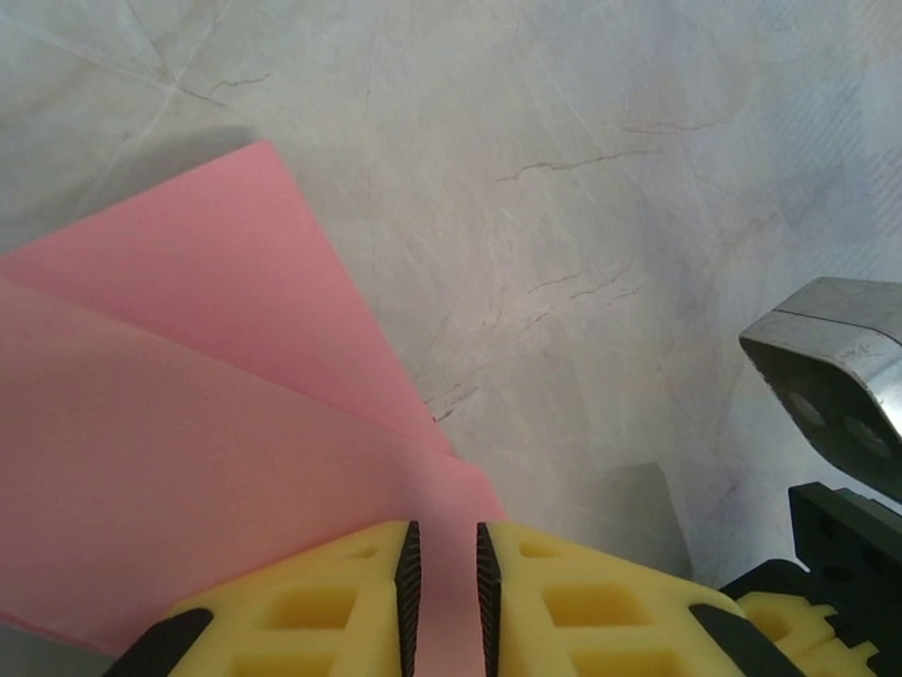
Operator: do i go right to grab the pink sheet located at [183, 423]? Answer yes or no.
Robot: no
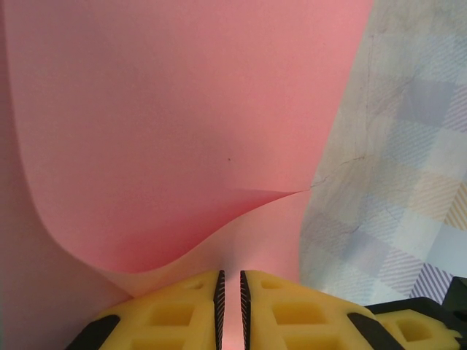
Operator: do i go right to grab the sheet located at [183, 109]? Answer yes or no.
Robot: no
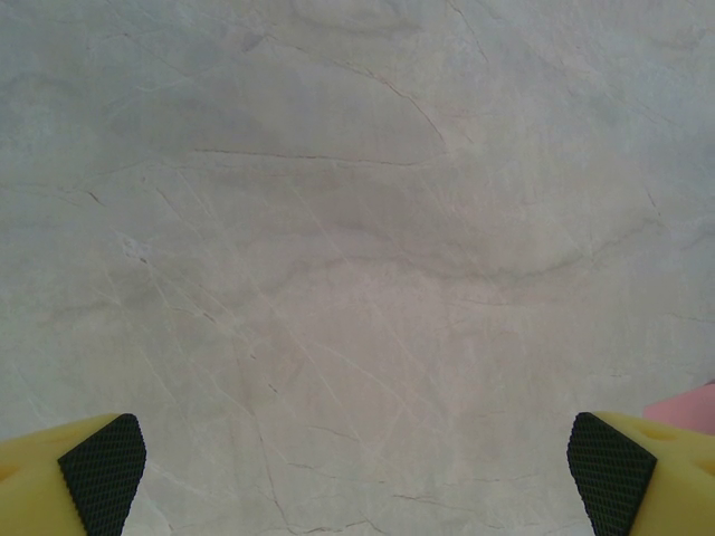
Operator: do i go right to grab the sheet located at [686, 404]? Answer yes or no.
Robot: yes
